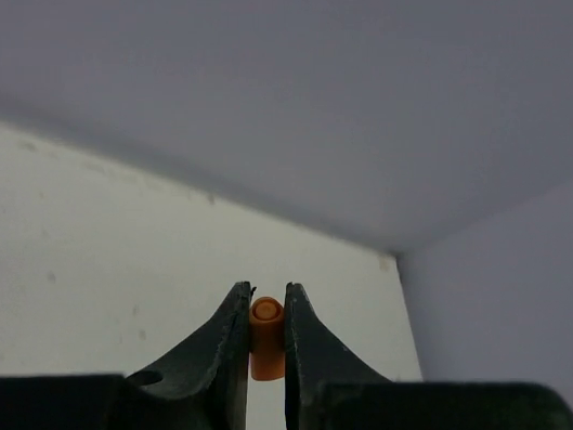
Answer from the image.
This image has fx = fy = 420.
Any idea how far the surface at 212,232 is from the surface at 564,39? Report lengths in cm. Roughly is fine. Format: JSON
=> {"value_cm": 47}
What's the distance from my viewpoint to the surface at 212,232? Report lengths in cm. Roughly is fine. Format: JSON
=> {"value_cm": 58}
What's the depth to the surface at 213,52? Report lengths in cm. Roughly is fine. Format: JSON
=> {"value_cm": 42}
Would the surface at 133,215 be farther from the viewpoint than the surface at 362,356? Format: JSON
=> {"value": false}
Next: depth of the surface at 367,229 minus depth of the surface at 364,120. Report lengths in cm. Roughly is fine. Format: JSON
=> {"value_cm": 26}
How far is the surface at 564,39 from where the picture was taken? Report lengths in cm. Roughly is fine. Format: JSON
=> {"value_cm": 44}
